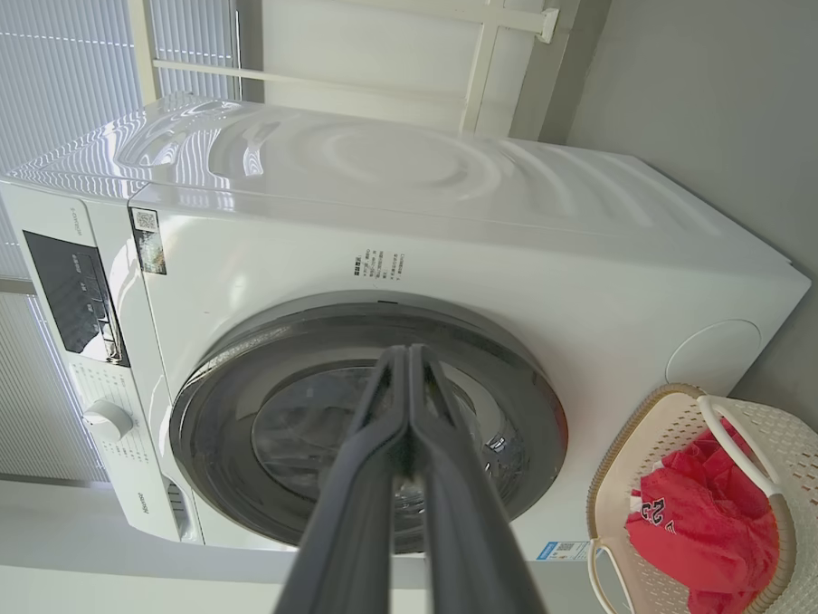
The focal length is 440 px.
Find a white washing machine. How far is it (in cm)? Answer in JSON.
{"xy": [260, 241], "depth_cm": 42.1}
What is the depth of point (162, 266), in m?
0.431
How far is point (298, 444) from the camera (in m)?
0.565
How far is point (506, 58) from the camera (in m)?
1.143
